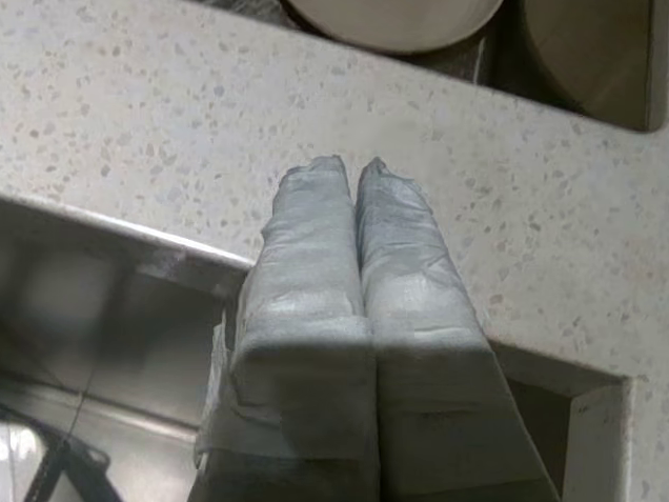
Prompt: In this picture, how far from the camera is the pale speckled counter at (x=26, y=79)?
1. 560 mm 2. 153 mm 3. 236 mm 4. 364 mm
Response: 3

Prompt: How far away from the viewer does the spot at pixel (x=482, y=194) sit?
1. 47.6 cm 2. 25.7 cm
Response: 2

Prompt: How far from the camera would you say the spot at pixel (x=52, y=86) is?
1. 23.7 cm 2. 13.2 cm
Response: 1

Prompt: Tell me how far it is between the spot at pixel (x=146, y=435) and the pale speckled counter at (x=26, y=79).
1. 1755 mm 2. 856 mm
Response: 2

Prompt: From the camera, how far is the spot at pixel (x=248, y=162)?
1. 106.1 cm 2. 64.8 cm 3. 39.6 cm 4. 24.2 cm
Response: 4

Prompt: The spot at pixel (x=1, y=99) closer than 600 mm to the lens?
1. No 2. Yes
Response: 2

